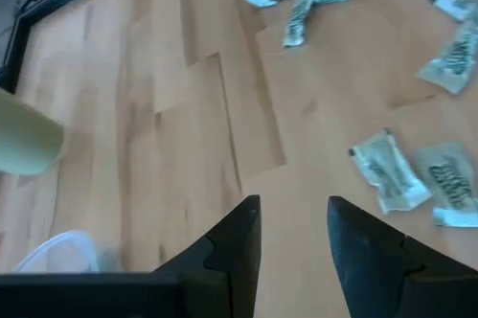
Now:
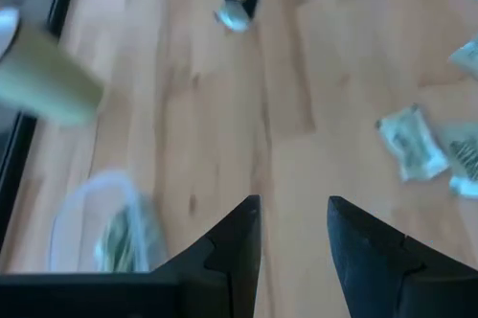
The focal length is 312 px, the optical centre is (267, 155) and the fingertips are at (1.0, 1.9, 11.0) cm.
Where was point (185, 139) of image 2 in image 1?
[150, 182]
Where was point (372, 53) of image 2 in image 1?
[338, 76]
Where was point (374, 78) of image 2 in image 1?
[342, 102]
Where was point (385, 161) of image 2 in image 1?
[362, 192]
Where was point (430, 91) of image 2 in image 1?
[401, 112]
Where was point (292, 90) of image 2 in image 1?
[259, 121]
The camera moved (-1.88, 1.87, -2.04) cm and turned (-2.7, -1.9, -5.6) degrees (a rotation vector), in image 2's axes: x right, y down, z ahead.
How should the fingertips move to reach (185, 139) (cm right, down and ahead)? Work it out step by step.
Match in image 1: (150, 182)
Lens distortion: small
With the camera's turn undone = (150, 182) rotated by (2.7, 1.9, 5.6) degrees = (161, 156)
Disparity in x = 161 − 185 = -24 px
Pixels from centre = 161 − 267 = -106 px
Depth = (focal length × move right − pixels from centre × move ahead) ÷ disparity = (312 × (-1.88) − (-106) × (-2.04)) ÷ (-24) = (-586.56 − 216.24) ÷ (-24) = -802.8 ÷ (-24) = 33.4 cm
Right of the camera = (x − centre x) × depth ÷ focal length = (185 − 267) × 33.4 ÷ 312 = -8.8 cm
Down from the camera = (y − centre y) × depth ÷ focal length = (139 − 155) × 33.4 ÷ 312 = -1.7 cm
From the fingertips = (right, down, depth) − fingertips = (-8.8, -1.7, 33.4) − (1.0, 1.9, 11.0) = (-9.8, -3.6, 22.4) cm
If I closed now, would that point be between the fingertips? no
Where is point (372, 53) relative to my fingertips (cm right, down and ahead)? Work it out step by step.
Match in image 1: (338, 76)
Lens distortion: small
With the camera's turn undone = (338, 76) rotated by (2.7, 1.9, 5.6) degrees = (358, 67)
Disparity in x = 358 − 372 = -14 px
Pixels from centre = 358 − 267 = 91 px
Depth = (focal length × move right − pixels from centre × move ahead) ÷ disparity = (312 × (-1.88) − 91 × (-2.04)) ÷ (-14) = (-586.56 − (-185.64)) ÷ (-14) = -400.92 ÷ (-14) = 28.6 cm
Right of the camera = (x − centre x) × depth ÷ focal length = (372 − 267) × 28.6 ÷ 312 = 9.6 cm
Down from the camera = (y − centre y) × depth ÷ focal length = (53 − 155) × 28.6 ÷ 312 = -9.4 cm
From the fingertips = (right, down, depth) − fingertips = (9.6, -9.4, 28.6) − (1.0, 1.9, 11.0) = (8.6, -11.3, 17.6) cm
If I closed now, would that point be between the fingertips? no
